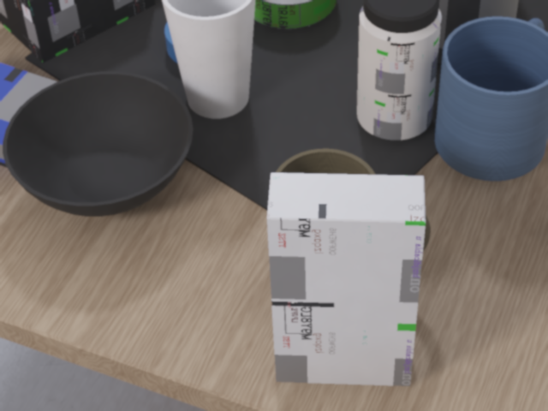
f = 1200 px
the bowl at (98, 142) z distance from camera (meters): 0.96
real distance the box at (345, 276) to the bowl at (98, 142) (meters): 0.31
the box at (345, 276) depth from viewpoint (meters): 0.72
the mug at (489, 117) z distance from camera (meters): 0.88
